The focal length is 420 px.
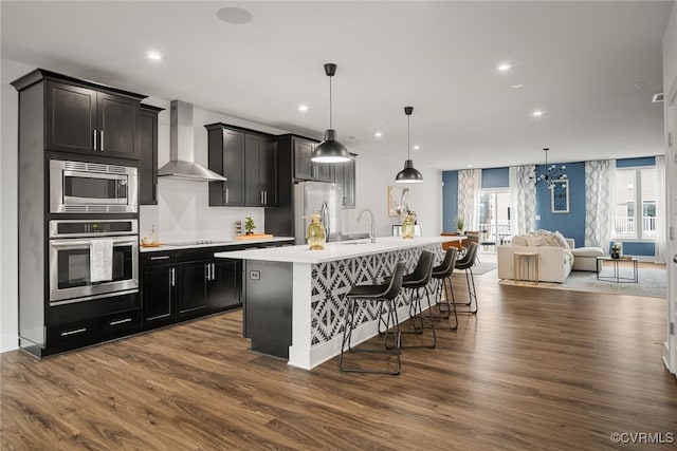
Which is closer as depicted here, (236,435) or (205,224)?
(236,435)

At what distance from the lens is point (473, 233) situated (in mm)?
11297

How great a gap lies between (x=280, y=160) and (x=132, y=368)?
400cm

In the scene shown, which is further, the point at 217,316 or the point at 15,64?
the point at 217,316

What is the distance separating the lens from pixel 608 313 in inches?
206

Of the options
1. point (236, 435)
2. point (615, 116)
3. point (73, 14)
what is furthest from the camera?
point (615, 116)

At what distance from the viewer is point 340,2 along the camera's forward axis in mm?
2930

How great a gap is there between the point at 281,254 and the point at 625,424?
2.57 m

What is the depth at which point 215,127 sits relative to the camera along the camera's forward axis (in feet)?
18.8

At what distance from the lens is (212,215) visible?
5898mm

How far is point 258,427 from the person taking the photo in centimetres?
241

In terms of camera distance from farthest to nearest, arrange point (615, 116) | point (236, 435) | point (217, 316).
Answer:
1. point (615, 116)
2. point (217, 316)
3. point (236, 435)

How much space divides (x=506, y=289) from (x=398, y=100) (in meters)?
3.68

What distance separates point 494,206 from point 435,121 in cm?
738

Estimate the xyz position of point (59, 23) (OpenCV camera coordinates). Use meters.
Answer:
(-2.17, -1.57, 3.24)

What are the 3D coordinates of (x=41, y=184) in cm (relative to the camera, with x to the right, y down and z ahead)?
(-260, -36, 366)

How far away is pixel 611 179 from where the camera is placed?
37.0ft

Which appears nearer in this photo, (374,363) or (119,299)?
(374,363)

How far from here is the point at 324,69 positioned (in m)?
4.21

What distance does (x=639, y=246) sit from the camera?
11.1 m

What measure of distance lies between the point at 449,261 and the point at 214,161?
135 inches

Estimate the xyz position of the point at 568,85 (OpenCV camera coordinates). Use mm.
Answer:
(2628, -1607, 4770)

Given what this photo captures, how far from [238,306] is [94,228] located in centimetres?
217
